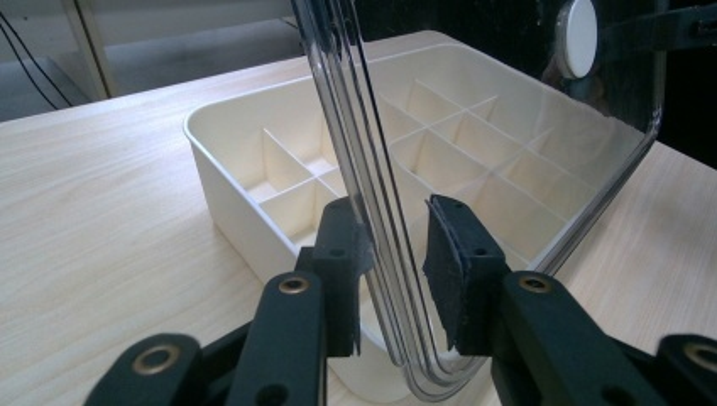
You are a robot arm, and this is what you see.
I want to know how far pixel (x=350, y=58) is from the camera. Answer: 72 mm
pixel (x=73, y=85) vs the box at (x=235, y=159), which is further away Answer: pixel (x=73, y=85)
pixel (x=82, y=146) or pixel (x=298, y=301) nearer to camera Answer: pixel (x=298, y=301)
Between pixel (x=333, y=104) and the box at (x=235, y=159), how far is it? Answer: 205 mm
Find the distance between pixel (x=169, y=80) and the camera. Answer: 1548 mm
